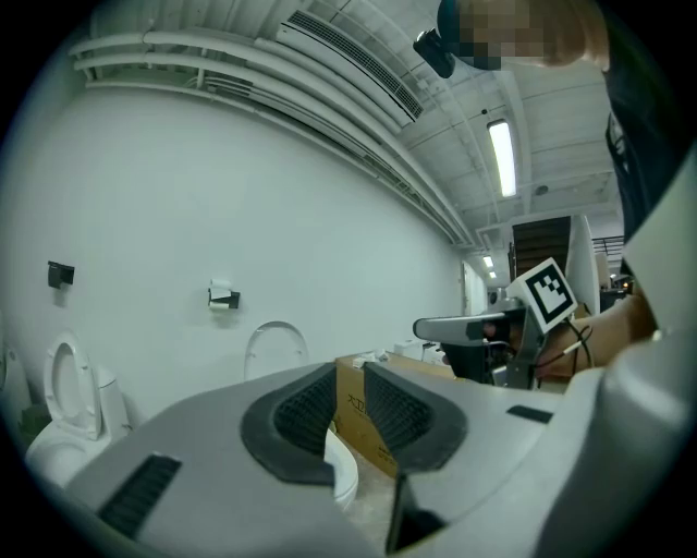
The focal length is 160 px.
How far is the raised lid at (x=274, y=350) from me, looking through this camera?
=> ~0.79 meters.
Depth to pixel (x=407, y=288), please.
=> ~1.97 meters.
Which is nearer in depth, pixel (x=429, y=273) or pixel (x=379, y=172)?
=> Pixel (x=379, y=172).
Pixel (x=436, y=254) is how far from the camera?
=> ~2.69 meters.
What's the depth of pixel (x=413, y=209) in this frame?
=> ~2.30 meters.
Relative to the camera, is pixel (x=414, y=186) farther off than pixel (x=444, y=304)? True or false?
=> False.
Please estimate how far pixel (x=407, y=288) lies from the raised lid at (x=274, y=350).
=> ~1.64 meters.
